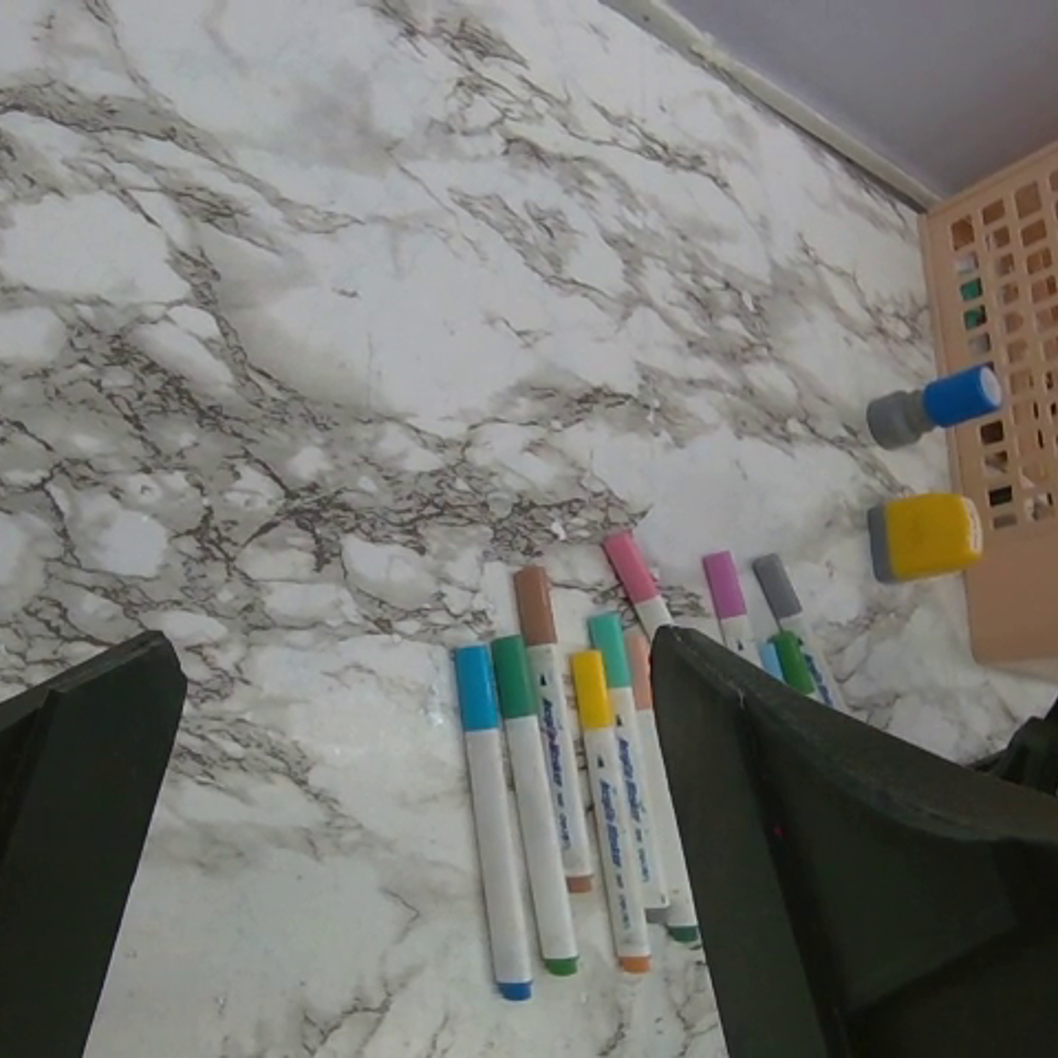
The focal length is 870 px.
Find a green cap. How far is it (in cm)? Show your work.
Position in the image: (508, 651)
Edge pixels: (507, 638), (520, 716)
Span in pixels = √((520 - 507)² + (716 - 638)²) = 79 px
Real span ≈ 2.9 cm
Distance = focal length · real span / span in pixels = 870 · 2.9 / 79 = 31.9 cm
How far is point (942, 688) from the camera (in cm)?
49.1
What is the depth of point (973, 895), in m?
0.060
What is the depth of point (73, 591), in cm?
25.4
